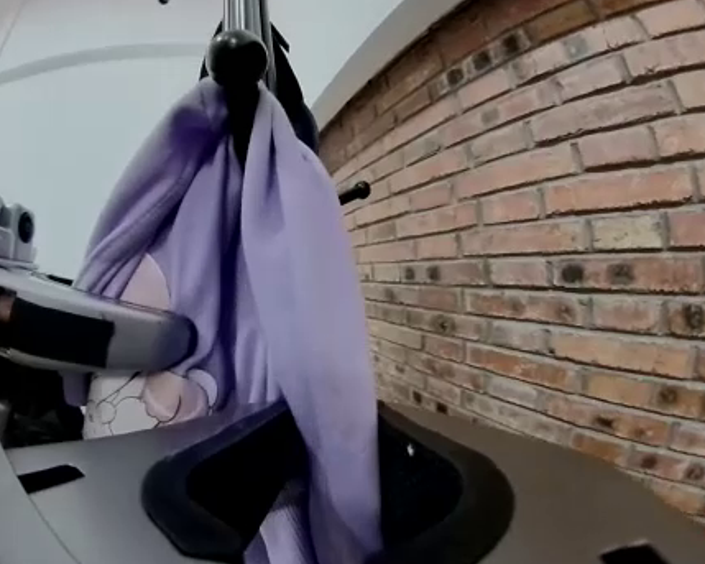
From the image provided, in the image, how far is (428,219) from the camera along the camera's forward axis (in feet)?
1.836

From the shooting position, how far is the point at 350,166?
76.4 centimetres

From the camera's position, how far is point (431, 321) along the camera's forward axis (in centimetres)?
59.3

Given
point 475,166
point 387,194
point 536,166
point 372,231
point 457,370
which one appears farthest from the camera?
point 372,231

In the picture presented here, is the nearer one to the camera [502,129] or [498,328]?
[502,129]

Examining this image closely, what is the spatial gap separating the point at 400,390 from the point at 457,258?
0.440 metres

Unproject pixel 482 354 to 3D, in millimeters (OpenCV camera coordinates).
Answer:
(272, 149, 486)

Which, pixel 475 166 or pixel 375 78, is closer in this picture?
pixel 475 166

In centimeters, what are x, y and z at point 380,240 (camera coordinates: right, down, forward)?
(8.1, -11.8, 70.9)

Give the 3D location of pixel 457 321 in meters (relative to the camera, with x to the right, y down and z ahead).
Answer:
(0.232, 0.086, 0.530)

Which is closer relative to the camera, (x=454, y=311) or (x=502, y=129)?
(x=502, y=129)

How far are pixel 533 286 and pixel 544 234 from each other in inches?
3.55

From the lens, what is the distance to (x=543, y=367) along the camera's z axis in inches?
15.00

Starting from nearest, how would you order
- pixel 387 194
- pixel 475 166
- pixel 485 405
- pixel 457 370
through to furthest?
pixel 475 166
pixel 485 405
pixel 457 370
pixel 387 194

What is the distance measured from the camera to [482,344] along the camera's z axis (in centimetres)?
48.5

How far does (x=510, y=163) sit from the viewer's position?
0.383 m

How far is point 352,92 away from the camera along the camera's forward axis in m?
0.592

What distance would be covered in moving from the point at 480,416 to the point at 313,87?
93.2cm

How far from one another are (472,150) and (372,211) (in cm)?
33.6

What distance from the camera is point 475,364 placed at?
1.647 ft

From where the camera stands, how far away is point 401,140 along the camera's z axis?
0.575 m

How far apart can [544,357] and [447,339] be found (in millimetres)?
216

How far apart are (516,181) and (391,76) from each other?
432 mm
